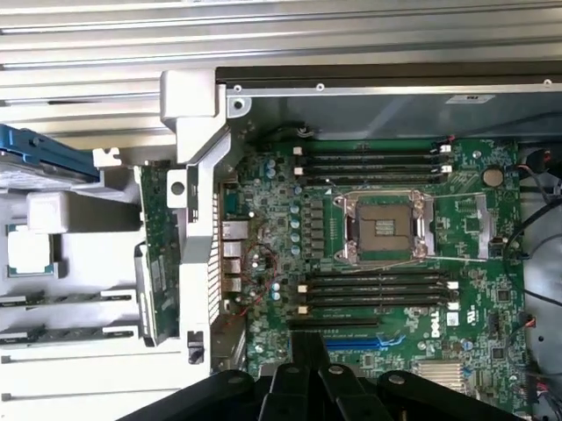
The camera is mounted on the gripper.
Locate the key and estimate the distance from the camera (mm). no key visible
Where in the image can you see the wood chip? can't see any wood chip
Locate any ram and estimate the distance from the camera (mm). (77, 298), 355 mm
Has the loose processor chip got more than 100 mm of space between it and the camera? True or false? true
